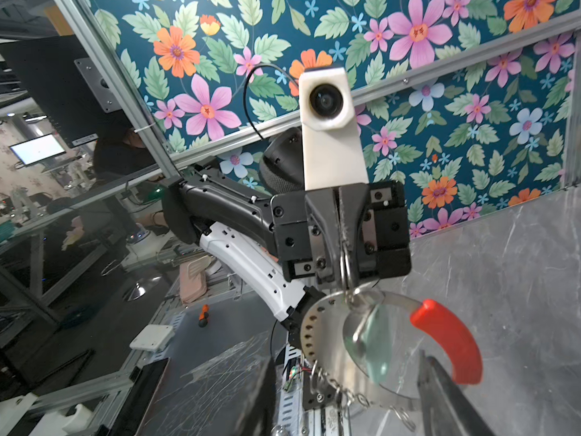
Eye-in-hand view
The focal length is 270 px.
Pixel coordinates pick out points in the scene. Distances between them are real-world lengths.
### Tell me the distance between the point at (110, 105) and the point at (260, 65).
42.5 centimetres.

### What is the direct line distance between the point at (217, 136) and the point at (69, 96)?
33.5 centimetres.

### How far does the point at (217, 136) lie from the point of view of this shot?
70.2 centimetres.

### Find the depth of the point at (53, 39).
70.8 centimetres.

